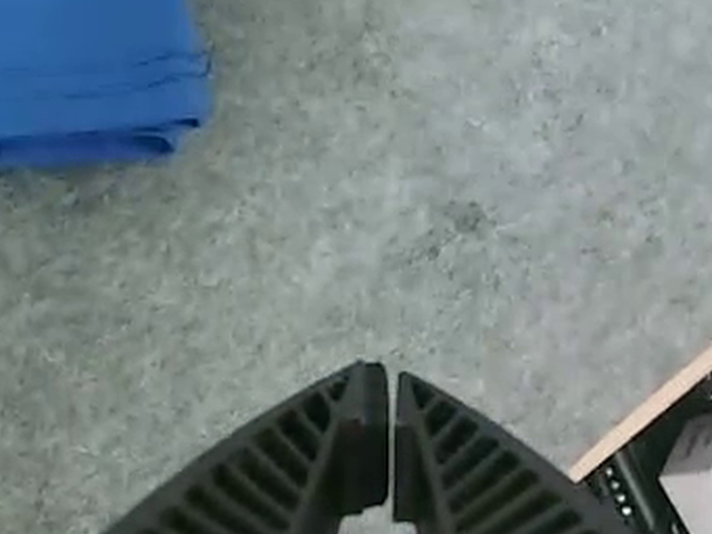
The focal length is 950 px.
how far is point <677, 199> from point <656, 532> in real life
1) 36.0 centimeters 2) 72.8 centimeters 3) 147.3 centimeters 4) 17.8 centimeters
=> 2
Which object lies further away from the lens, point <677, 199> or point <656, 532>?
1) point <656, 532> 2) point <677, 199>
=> 1
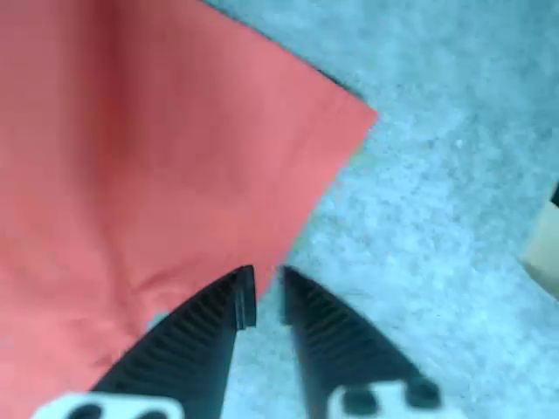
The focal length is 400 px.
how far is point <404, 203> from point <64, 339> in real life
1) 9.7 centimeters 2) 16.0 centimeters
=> 2
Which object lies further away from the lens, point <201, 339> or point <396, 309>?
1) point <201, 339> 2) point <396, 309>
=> 2
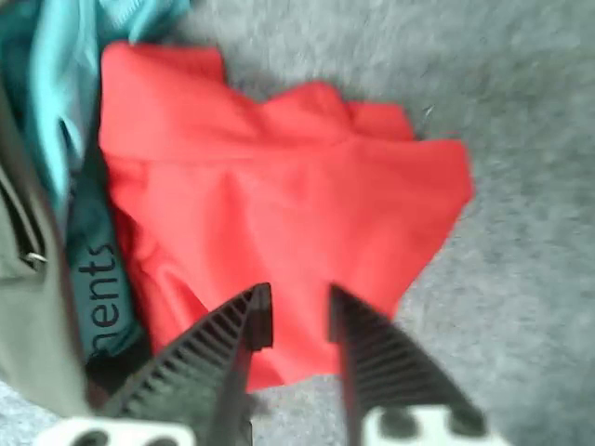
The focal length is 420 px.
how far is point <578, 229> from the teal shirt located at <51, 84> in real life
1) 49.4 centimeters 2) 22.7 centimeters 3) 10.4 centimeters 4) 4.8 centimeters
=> 2
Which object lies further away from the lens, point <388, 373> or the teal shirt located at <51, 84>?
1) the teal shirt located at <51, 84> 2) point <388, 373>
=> 1
